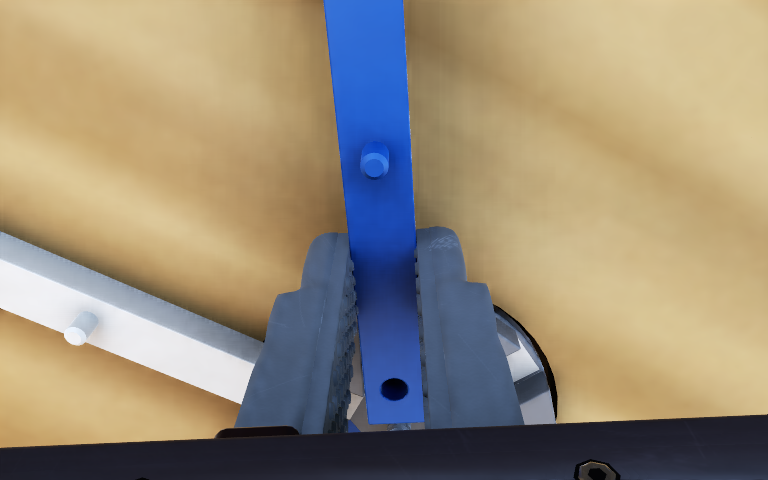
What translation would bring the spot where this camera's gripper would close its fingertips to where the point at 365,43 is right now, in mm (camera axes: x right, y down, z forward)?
(-4, -47, -33)

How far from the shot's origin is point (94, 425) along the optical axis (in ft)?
0.70

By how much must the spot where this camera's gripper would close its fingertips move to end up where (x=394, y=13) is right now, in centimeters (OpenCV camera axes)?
(0.2, -5.2, -3.6)

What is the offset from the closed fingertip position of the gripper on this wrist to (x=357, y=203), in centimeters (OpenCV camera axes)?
(-0.7, -1.5, -1.8)

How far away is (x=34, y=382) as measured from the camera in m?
0.20

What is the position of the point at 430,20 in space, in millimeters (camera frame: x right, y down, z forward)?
(11, -54, 155)

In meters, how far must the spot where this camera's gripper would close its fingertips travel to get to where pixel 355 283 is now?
0.01

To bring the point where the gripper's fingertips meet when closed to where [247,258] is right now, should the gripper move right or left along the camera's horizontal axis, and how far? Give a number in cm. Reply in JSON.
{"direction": "left", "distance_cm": 4.0}

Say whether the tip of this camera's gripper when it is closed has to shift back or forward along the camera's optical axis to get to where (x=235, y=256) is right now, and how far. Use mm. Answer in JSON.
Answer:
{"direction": "forward", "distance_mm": 20}

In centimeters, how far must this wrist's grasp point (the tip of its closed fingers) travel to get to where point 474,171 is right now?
3.6

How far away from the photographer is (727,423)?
0.240 ft

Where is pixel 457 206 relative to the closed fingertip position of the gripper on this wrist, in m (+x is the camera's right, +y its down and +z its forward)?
(0.020, -0.016, 0.013)

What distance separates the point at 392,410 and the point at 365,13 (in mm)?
103

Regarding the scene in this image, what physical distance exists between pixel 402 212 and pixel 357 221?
0.42 inches

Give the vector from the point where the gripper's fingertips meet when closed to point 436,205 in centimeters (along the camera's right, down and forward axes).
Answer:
(1.4, -1.6, 1.3)

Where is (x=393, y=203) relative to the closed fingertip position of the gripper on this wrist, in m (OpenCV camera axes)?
(0.002, -0.015, -0.018)

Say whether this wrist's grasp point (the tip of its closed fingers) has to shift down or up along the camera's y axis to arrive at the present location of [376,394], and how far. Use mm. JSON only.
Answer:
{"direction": "down", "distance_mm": 35}

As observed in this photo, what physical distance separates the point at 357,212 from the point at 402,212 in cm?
1.0

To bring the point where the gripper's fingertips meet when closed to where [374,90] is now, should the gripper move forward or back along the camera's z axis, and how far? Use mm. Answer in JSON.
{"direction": "back", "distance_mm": 29}

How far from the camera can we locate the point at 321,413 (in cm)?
9.9
